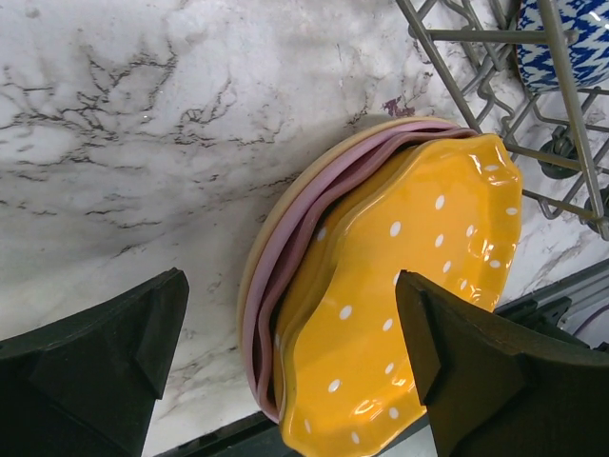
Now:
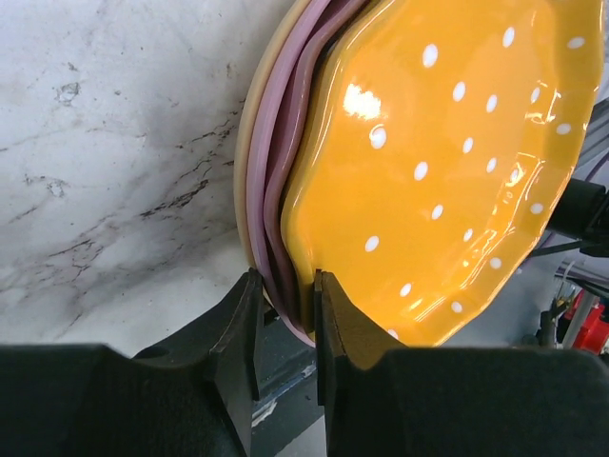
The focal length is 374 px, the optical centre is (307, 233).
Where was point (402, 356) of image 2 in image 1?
on the gripper
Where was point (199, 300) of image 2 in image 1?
[246, 402]
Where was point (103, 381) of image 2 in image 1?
on the gripper
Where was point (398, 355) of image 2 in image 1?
on the gripper
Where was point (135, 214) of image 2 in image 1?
[226, 349]
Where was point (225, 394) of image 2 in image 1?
on the gripper
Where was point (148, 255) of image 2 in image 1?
[225, 373]
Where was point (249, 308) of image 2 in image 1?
on the gripper
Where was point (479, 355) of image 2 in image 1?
on the gripper
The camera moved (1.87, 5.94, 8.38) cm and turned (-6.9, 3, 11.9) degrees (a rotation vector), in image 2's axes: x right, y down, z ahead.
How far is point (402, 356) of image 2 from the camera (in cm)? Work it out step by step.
In image 1: it moves with the camera, so can't triangulate
Depth by eye ≈ 3.3 cm
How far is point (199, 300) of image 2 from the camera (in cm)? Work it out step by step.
In image 1: (246, 402)
Lens distortion: small
Corrected for the turn = (246, 402) rotated by (6.9, -3, -11.9) degrees = (260, 362)
Shift in y = 362 − 300 = 62 px
Pixels from centre = 362 − 233 = 129 px
Depth = (focal length × move down − pixels from centre × move ahead) ÷ shift = (374 × 5.94 − 129 × 8.38) ÷ 62 = (2221.56 − 1081.02) ÷ 62 = 1140.54 ÷ 62 = 18.4 cm
